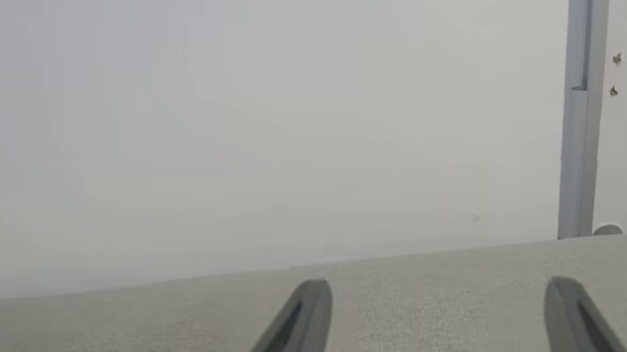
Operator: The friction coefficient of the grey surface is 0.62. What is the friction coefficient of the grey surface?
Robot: It is 0.62.
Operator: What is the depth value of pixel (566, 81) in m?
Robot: 0.541 m
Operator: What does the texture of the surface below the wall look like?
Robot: It looks finely speckled and slightly rough.
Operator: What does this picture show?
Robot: A robot gripper's two grey fingers are in front of a grey surface, with a plain pale wall behind it and a grey vertical strip at the right.
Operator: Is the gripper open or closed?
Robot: The gripper is open.
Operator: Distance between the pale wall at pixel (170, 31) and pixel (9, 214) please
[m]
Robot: 0.270 m
